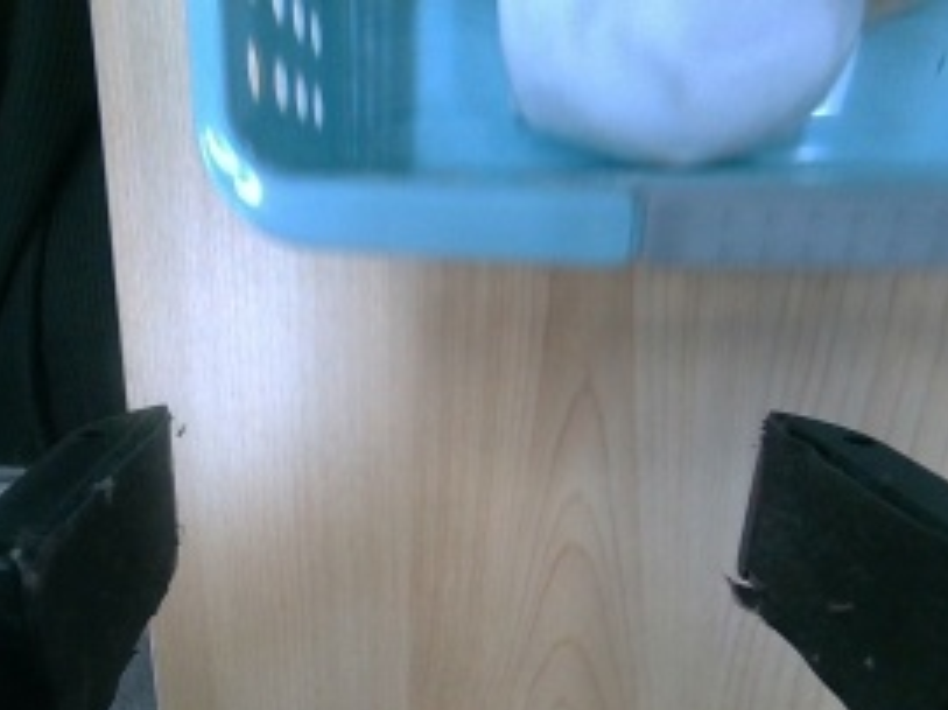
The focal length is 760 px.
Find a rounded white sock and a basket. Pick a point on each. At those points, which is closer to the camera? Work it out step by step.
Rounded white sock: pixel (673, 68), depth: about 15.9 cm
Basket: pixel (432, 211), depth: about 11.4 cm
Compare the depths: 11.4 < 15.9
Closer to the camera: basket
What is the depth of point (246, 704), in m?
0.238
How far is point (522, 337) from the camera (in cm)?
20.0
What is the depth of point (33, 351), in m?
0.255
